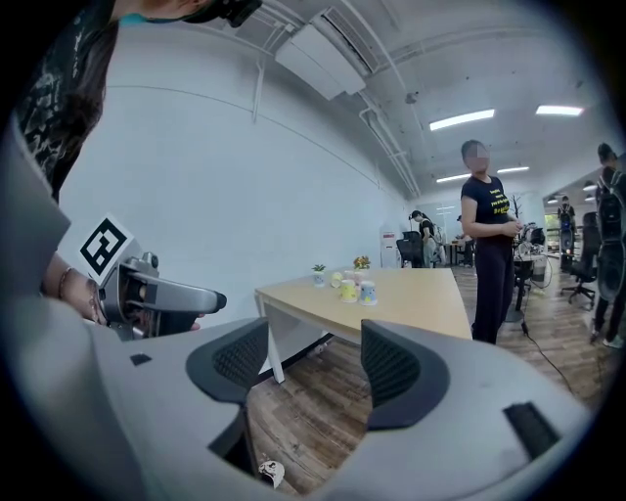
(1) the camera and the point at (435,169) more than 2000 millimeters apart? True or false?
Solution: True
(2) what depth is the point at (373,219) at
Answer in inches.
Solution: Approx. 97.9 inches
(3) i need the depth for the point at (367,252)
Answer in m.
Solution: Approx. 2.206 meters
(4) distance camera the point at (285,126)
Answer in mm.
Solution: Approx. 1220 millimeters
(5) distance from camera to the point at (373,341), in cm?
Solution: Approx. 7.4 centimeters
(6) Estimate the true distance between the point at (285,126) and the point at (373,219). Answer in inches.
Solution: Approx. 78.2 inches
